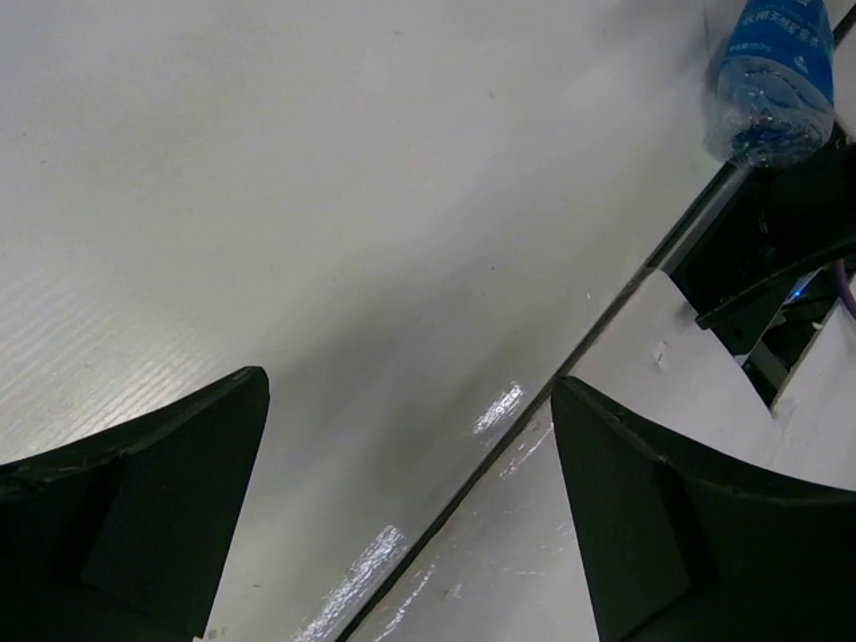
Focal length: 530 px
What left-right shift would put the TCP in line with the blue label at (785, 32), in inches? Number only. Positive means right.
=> +9
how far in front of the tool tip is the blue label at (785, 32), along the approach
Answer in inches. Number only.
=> 10
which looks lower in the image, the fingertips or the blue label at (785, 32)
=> the fingertips
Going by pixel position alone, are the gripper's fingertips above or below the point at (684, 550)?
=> above
